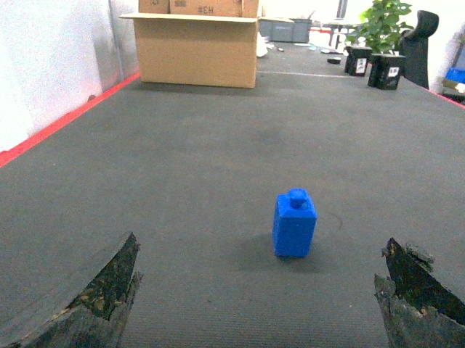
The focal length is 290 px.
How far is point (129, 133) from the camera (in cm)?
74.3
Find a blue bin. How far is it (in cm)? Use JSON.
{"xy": [296, 215], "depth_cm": 35.8}
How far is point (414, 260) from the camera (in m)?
0.085
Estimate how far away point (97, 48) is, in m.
1.008
